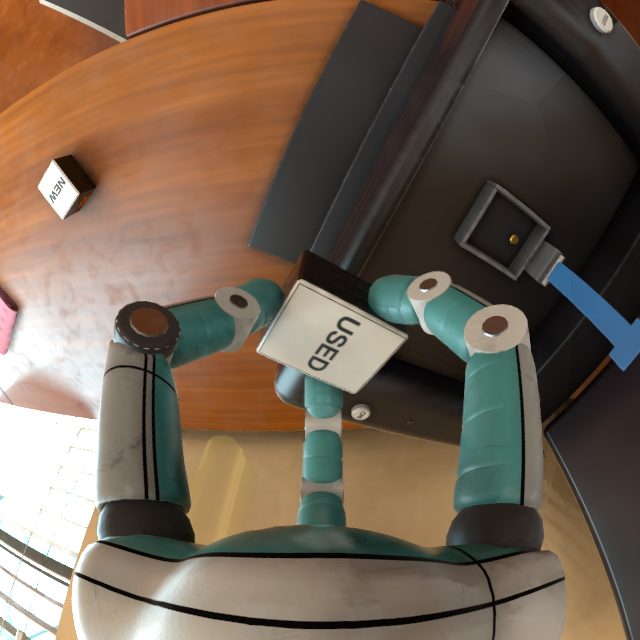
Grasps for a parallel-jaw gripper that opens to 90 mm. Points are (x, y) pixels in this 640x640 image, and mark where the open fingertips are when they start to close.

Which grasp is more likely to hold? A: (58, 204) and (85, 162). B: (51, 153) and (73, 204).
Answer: A

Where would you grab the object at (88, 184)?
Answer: [[51, 159], [93, 211]]

